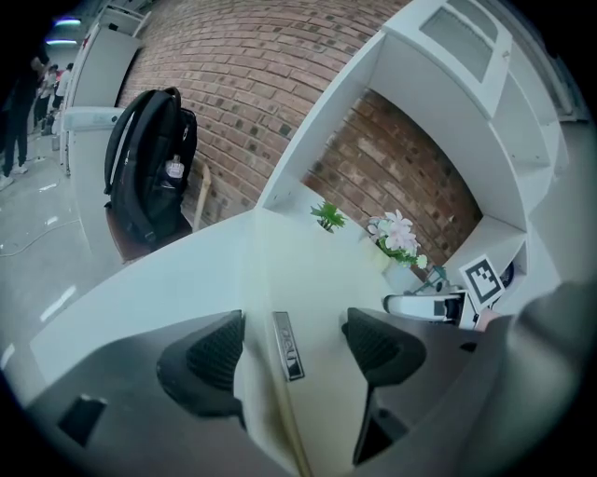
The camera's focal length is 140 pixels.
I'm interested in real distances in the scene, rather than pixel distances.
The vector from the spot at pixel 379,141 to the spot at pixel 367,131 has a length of 0.06 m.
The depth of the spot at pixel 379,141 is 0.42 m.
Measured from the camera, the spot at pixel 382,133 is 0.41 m away.
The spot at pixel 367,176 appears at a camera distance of 0.49 m.
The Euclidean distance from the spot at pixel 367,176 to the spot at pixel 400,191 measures 0.15 m.
